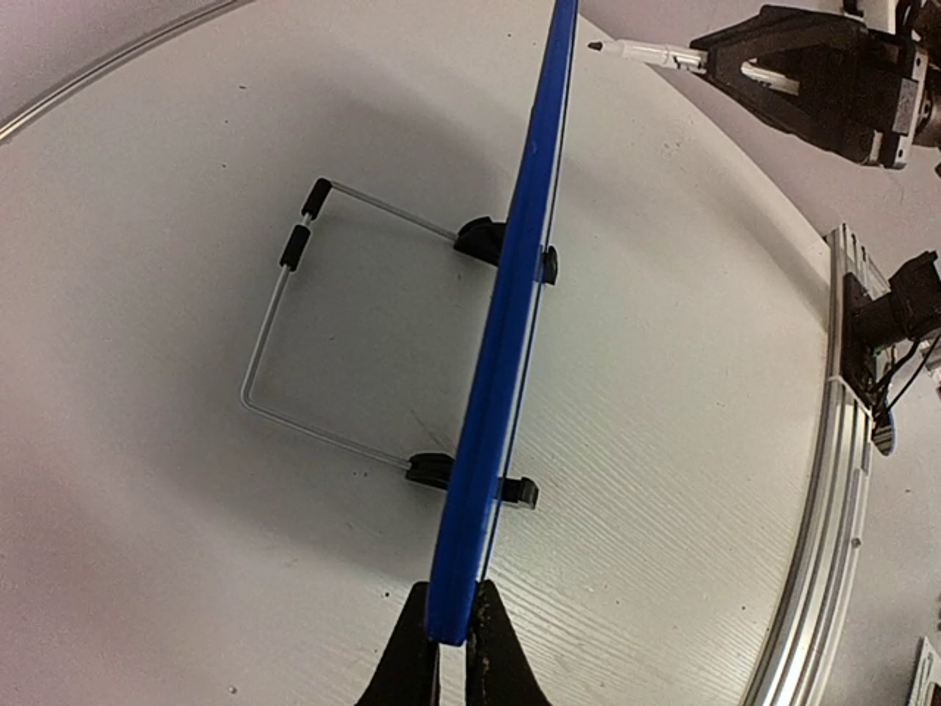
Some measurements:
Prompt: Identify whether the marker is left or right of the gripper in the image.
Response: Right.

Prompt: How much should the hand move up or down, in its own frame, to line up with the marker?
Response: Up: 12.0 cm.

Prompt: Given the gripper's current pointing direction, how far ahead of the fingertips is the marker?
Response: 13.8 cm.

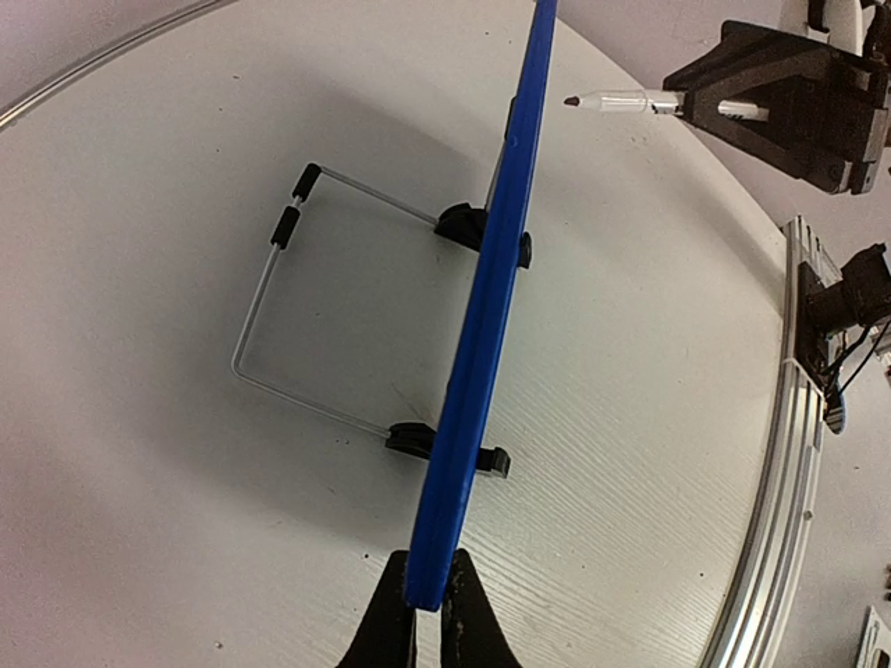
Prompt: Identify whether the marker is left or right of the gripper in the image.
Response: Right.

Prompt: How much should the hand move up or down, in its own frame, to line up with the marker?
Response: Up: 9.5 cm.

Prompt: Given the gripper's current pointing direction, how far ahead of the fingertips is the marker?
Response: 11.0 cm.

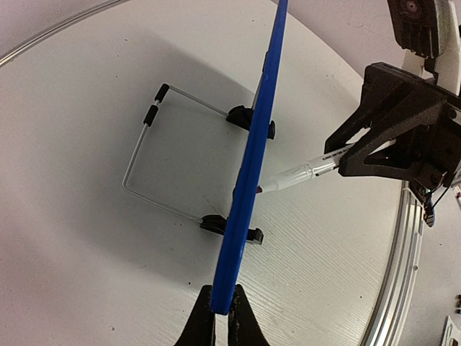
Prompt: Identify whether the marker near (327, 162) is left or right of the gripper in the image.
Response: Right.

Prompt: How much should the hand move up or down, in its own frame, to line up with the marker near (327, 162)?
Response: Up: 3.4 cm.

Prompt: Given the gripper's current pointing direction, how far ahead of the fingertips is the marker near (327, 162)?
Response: 5.8 cm.

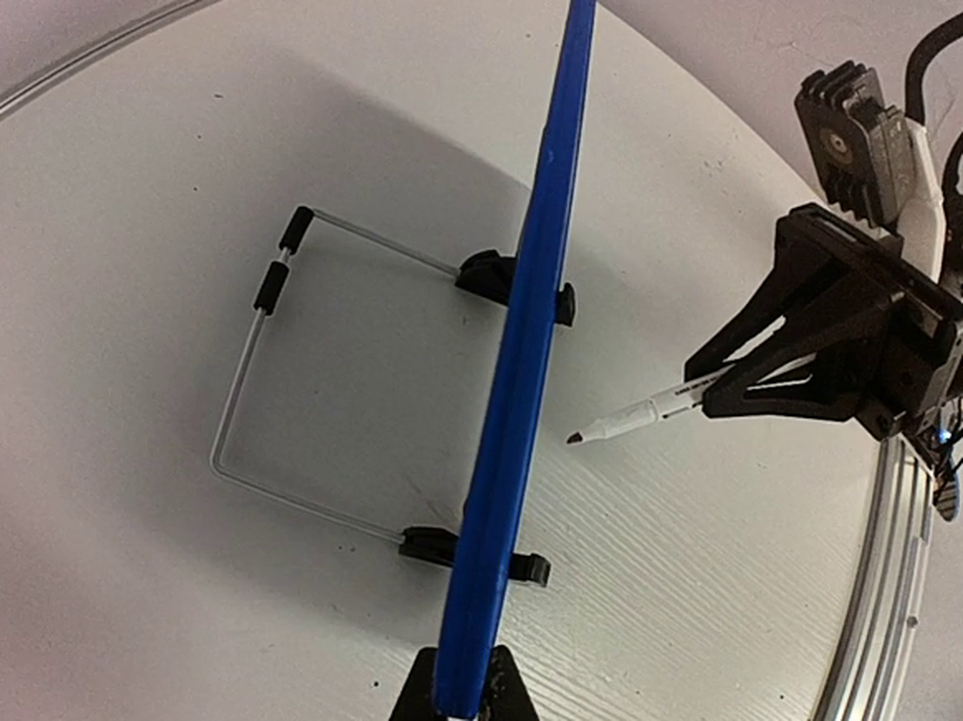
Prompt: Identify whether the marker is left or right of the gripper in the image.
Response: Right.

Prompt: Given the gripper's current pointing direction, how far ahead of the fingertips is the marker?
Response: 11.9 cm.

